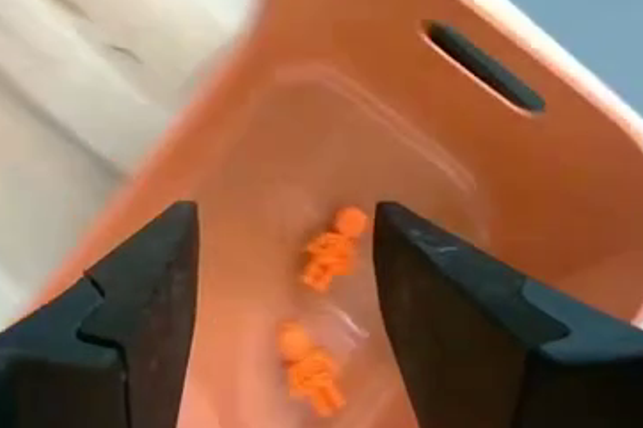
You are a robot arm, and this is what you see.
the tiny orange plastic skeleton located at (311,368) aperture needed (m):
0.018
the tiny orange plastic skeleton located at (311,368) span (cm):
3.3
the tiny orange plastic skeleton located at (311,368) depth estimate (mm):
215
